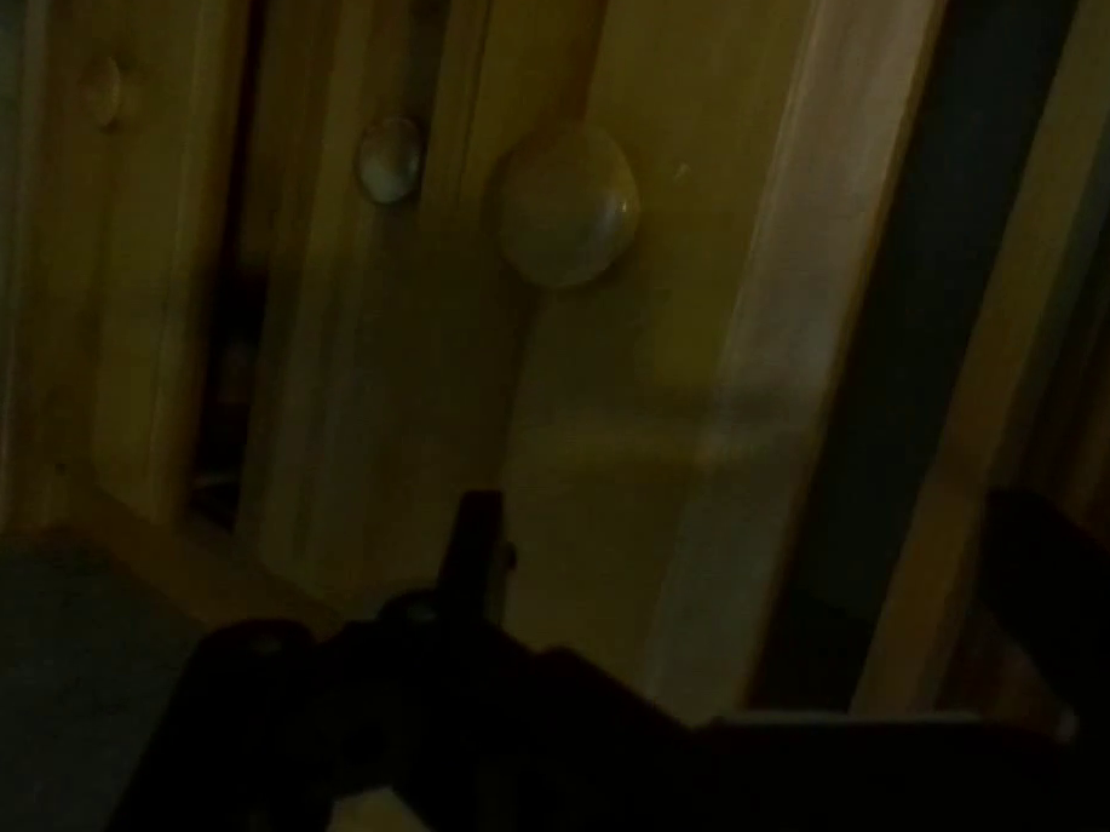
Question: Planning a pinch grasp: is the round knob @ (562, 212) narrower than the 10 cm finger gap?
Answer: Yes.

